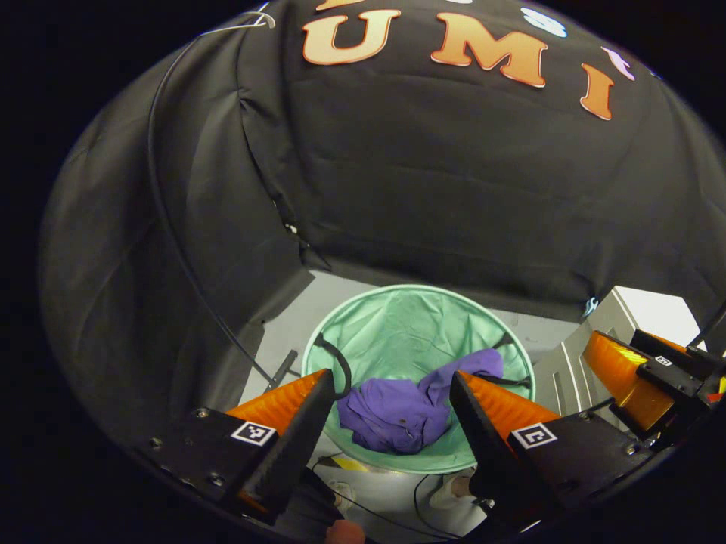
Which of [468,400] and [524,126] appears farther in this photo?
[524,126]

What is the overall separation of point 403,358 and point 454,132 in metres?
0.74

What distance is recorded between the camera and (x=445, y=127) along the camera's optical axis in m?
0.57

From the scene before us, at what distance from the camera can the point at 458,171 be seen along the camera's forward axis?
2.167 feet

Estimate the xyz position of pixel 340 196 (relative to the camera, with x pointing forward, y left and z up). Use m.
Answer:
(0.844, 0.087, 0.311)

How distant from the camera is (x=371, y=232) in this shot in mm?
909

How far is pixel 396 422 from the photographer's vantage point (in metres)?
0.39

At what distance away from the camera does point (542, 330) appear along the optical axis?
801mm

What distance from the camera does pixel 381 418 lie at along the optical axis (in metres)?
0.40

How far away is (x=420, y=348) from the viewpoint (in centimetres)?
52.2

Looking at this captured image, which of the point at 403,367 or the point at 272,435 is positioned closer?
the point at 272,435

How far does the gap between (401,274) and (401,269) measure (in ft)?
0.08

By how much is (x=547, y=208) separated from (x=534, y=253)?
21.0 cm

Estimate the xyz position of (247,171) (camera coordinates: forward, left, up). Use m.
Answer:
(0.743, 0.434, 0.413)

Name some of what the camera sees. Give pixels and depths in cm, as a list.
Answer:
- black strap handle (337,362): 35.2 cm
- round mint-green fabric laundry hamper (413,321): 47.3 cm

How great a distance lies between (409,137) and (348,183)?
28.0cm

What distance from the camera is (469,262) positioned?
0.87 m

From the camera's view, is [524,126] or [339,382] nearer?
[339,382]
